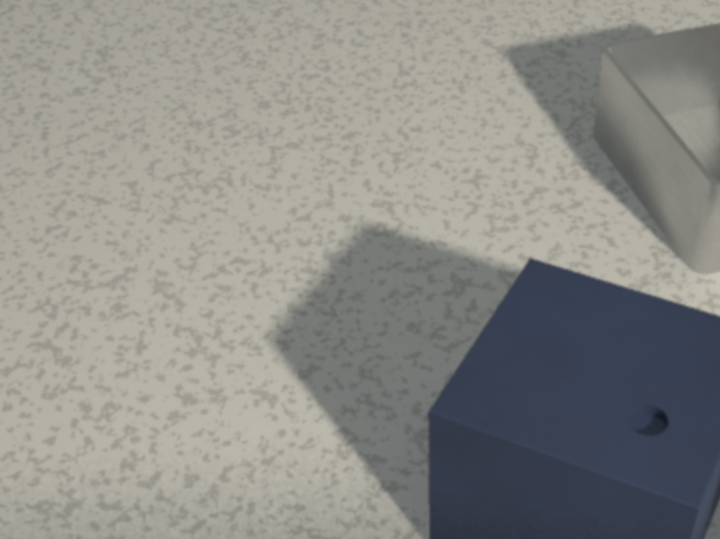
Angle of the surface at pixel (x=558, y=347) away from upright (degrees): 90
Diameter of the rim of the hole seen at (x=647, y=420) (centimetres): 1.1
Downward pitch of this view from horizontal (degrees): 41
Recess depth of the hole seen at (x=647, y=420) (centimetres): 0.3
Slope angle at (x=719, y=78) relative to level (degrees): 90
